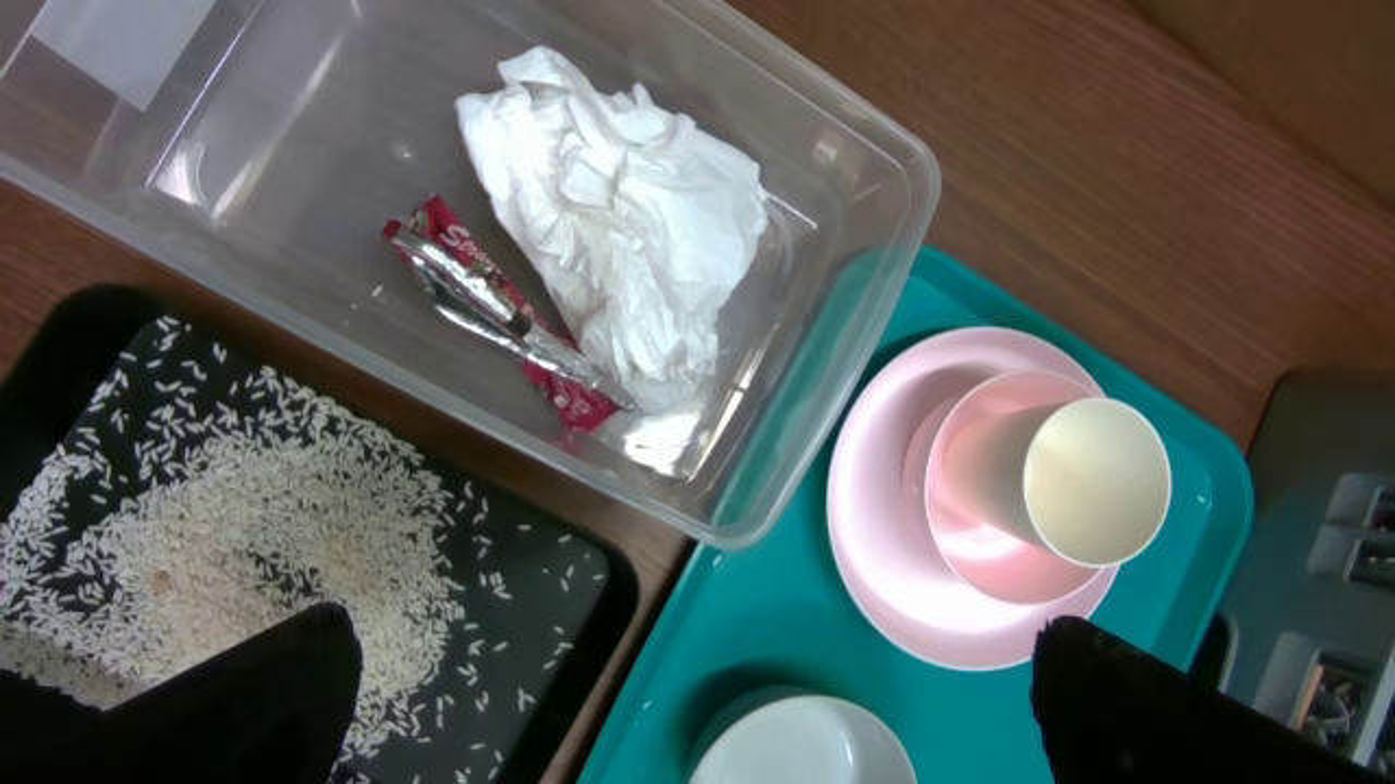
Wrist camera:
the white cup seen at (1058,475) how wide
A: 65 millimeters
B: 46 millimeters
C: 23 millimeters
D: 33 millimeters
A
